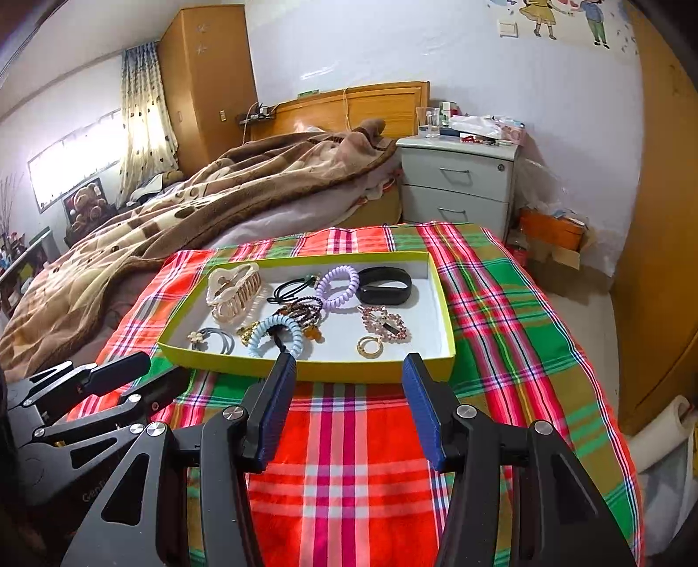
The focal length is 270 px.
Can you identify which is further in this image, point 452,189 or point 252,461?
point 452,189

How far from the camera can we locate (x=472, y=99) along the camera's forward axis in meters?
0.949

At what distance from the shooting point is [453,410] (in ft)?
0.249

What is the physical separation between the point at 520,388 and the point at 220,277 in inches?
12.99

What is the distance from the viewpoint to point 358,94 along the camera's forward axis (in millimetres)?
1187

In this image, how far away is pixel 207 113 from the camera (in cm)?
152.2

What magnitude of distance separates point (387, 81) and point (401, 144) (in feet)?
2.324

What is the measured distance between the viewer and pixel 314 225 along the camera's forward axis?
2.342ft

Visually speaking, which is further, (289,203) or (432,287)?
(289,203)

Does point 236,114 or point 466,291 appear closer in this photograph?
point 466,291

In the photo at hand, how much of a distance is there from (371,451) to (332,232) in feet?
1.041

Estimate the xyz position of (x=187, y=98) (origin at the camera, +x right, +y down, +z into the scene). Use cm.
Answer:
(-121.3, -142.2, 141.9)

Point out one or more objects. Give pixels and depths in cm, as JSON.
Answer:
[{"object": "grey nightstand", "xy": [459, 182], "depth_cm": 78.5}, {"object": "tray", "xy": [305, 371], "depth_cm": 20.1}, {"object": "plaid cloth", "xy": [340, 459], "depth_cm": 15.9}]

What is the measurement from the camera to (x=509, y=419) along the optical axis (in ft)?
0.524

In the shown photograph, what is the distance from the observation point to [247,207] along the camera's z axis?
2.049ft

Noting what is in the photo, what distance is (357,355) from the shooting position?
9.09 inches

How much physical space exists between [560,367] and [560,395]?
3.0 centimetres

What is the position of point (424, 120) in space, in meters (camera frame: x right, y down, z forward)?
(0.267, -0.581, 0.812)
